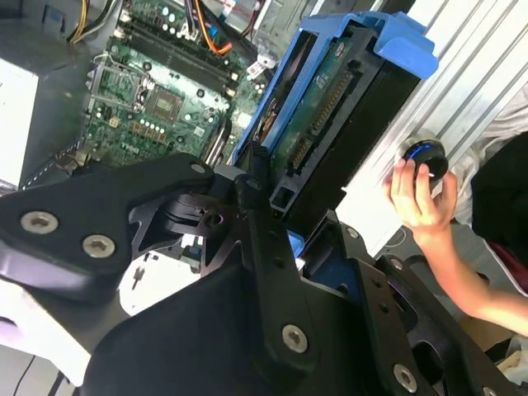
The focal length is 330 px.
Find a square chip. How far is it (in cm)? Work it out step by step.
Location: (163, 105)
Opposite edges: (150, 98), (178, 111)
Size in the image = sqrt((178 - 150)**2 + (111 - 98)**2) = 31 px
True size ~ 4.1 cm
Distance = focal length * true size / size in the image = 330 * 4.1 / 31 = 43.6 cm
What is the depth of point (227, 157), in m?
0.483
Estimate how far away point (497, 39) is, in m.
0.435
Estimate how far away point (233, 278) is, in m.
0.081
